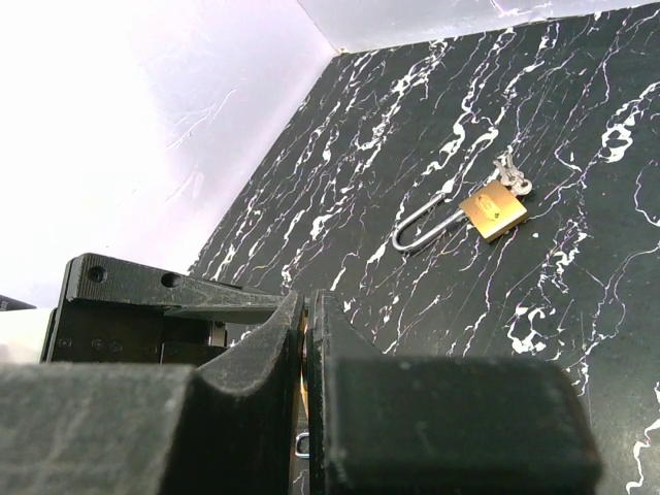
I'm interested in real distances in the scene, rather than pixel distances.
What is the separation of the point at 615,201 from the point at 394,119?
32.2 centimetres

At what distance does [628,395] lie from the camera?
268 mm

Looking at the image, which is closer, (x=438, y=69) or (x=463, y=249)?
(x=463, y=249)

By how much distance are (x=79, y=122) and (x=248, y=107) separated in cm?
28.0

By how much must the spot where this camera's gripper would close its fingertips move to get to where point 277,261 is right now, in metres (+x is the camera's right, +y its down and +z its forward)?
(-0.067, -0.002, 0.432)

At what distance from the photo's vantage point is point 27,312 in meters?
0.192

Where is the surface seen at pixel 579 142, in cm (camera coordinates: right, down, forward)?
(23.8, -10.4, 38.4)

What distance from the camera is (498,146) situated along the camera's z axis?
441 millimetres

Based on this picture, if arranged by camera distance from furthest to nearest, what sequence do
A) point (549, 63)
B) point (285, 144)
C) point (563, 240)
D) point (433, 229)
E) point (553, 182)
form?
point (285, 144), point (549, 63), point (433, 229), point (553, 182), point (563, 240)

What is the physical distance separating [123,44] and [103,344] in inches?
23.36

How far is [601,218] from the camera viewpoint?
337 mm

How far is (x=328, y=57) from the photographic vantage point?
2.696 ft

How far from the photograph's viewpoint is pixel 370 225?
0.501m

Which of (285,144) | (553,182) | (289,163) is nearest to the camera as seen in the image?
(553,182)

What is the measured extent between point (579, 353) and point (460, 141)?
0.909 feet

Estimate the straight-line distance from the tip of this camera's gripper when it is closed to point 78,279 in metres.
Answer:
0.113

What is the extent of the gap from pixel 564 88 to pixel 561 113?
0.122 feet

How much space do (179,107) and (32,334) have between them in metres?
0.587

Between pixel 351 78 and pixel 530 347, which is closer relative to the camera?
pixel 530 347

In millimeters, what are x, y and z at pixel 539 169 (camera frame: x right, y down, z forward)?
(205, -80, 396)

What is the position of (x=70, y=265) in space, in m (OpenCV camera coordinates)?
(-0.124, 0.007, 0.192)

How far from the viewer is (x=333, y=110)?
0.701 meters

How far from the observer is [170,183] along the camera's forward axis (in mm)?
710

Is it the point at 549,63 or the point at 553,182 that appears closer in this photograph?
the point at 553,182

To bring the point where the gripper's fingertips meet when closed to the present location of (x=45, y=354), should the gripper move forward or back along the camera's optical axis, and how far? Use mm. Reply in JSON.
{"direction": "forward", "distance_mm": 36}

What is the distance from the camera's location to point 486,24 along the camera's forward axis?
22.07 inches

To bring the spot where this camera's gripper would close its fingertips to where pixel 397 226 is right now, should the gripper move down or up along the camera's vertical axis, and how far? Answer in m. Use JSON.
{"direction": "up", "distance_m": 0.046}
